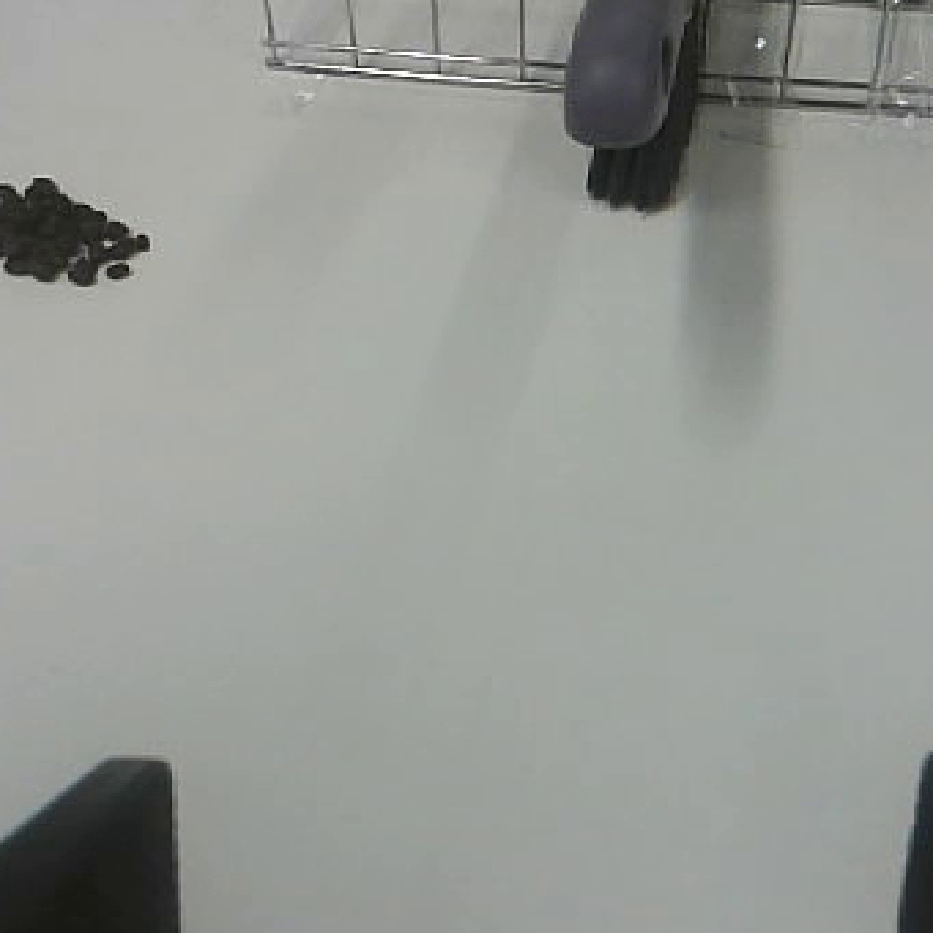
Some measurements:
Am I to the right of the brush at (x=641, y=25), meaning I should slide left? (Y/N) N.
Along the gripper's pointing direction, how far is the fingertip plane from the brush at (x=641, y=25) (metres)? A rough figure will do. 0.28
